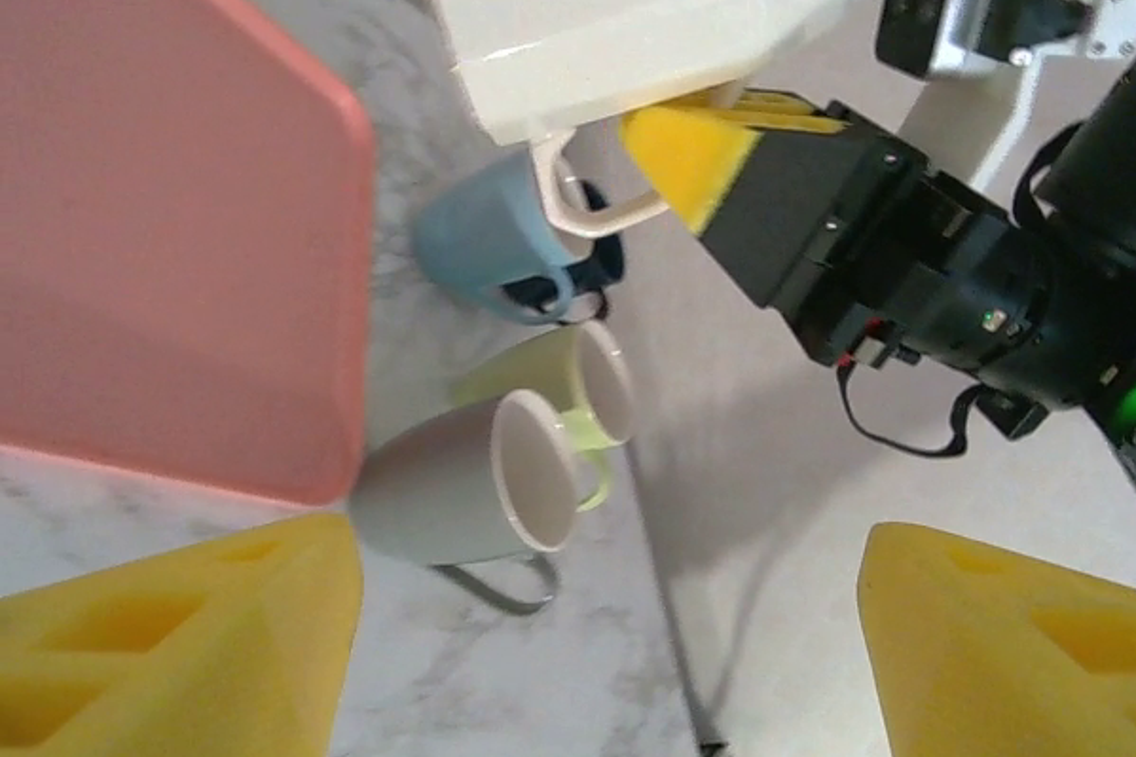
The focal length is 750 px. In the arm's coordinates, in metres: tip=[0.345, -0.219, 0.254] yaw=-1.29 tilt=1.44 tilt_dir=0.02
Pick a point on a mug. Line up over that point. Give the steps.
Mug: pixel (482, 238)
Where the gripper would land: left of the picture
Gap right in the picture ≈ 0.154 m
Gap up in the picture ≈ 0.327 m
Picture right, in the arm's axes = (cos(yaw), sin(yaw)) = (cos(-1.29), sin(-1.29)) = (0.277, -0.961)
Picture up, in the arm's axes = (-sin(yaw), cos(yaw)) = (0.961, 0.277)
Move = gap right * picture right + gap up * picture up = 0.154 * (0.277, -0.961) + 0.327 * (0.961, 0.277) = (0.357, -0.057) m
New position = tip + move = (0.345, -0.219) + (0.357, -0.057) = (0.702, -0.276) m
Distance to move = sqrt(0.357^2 + (-0.057)^2) = 0.362 m
Lined up before the move (within 0.02 m)? 0.362 >= 0.02, so no
